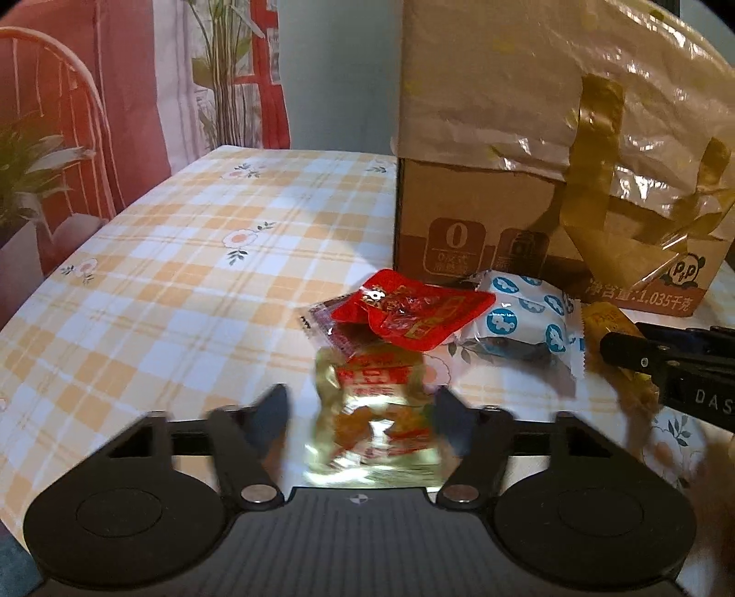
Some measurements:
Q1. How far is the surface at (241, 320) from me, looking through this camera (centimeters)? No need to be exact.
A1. Estimated at 21 cm.

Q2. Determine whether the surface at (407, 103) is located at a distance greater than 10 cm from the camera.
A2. yes

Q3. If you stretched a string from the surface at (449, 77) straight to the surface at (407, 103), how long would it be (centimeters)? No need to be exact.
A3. Around 3 cm.

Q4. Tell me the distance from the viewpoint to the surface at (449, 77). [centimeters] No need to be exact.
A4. It's roughly 14 cm from the lens.

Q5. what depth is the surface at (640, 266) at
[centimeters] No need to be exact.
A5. It's about 14 cm away.

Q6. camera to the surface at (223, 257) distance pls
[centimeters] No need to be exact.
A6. Estimated at 26 cm.

